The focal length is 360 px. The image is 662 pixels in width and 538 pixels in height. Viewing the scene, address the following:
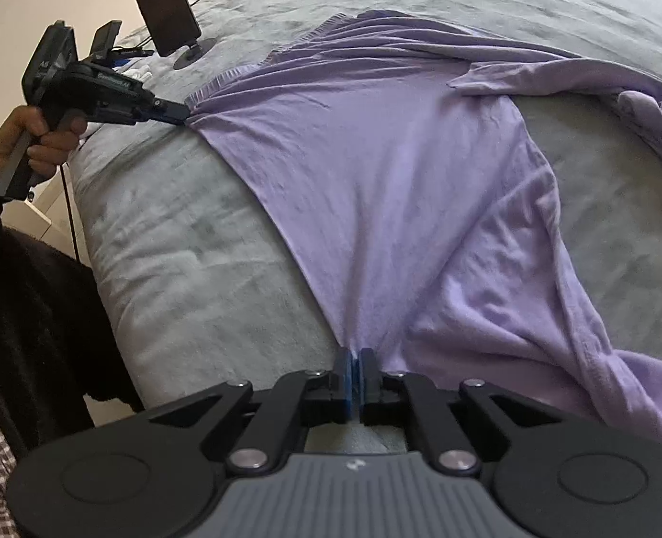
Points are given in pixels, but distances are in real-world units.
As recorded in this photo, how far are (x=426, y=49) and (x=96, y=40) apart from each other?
2.518 feet

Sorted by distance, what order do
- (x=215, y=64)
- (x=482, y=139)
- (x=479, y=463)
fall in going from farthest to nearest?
(x=215, y=64), (x=482, y=139), (x=479, y=463)

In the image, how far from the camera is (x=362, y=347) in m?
0.153

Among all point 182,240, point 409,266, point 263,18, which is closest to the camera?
point 409,266

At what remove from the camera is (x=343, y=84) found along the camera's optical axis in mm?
286

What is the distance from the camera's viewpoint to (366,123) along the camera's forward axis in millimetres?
249

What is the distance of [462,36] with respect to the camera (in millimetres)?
265

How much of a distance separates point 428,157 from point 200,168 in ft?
0.624

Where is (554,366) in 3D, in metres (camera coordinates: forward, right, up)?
(0.135, 0.101, -0.045)

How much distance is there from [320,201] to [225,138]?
5.35 inches

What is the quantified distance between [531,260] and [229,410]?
0.506 ft

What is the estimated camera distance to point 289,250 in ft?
0.694

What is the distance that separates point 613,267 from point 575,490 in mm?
149

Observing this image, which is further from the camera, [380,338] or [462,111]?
[462,111]

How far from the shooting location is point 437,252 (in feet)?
0.583

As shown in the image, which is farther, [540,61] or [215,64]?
[215,64]

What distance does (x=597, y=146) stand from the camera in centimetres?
17.9

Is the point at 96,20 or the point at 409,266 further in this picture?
the point at 96,20

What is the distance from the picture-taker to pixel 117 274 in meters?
0.258

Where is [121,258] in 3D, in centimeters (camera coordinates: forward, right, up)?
(26.6, -17.9, 0.9)

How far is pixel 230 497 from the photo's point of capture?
51 mm

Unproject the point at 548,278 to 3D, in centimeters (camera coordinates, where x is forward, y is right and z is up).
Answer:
(15.2, 10.7, -0.5)

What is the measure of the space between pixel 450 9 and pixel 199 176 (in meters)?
0.349
